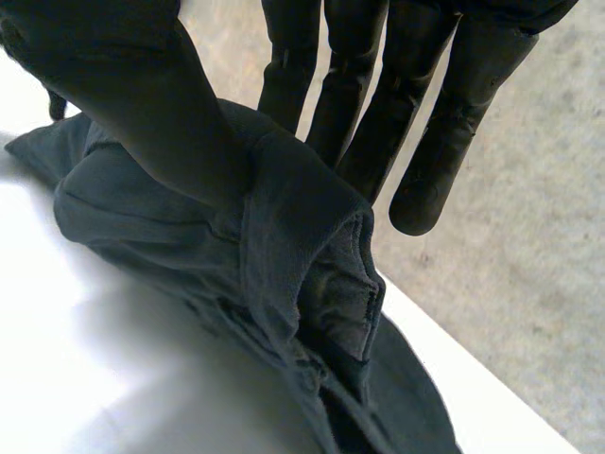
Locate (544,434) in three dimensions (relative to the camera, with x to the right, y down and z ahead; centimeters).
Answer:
(37.5, 32.1, 56.2)

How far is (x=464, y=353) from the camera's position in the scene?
2.091 feet

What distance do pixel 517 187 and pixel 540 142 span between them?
7.5cm

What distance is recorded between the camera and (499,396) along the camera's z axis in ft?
1.921

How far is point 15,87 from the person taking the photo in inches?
19.39

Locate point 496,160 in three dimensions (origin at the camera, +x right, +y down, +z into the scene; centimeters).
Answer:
(31.9, -10.3, 59.8)

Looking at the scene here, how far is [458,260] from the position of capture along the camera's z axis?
2.105ft

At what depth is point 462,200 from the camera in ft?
2.062

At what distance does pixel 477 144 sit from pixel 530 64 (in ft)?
0.443

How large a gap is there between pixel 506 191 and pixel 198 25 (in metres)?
0.741

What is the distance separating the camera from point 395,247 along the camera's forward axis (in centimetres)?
69.2

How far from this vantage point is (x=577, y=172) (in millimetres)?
549

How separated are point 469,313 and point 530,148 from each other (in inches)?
11.39

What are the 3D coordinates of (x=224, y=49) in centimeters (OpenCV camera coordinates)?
(-16.6, -38.8, 82.6)

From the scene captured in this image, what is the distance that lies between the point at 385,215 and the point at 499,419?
36.4 cm

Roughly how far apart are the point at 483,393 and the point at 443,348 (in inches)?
3.29

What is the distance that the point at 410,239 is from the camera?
0.675 m

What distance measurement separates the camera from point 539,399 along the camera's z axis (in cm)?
60.6
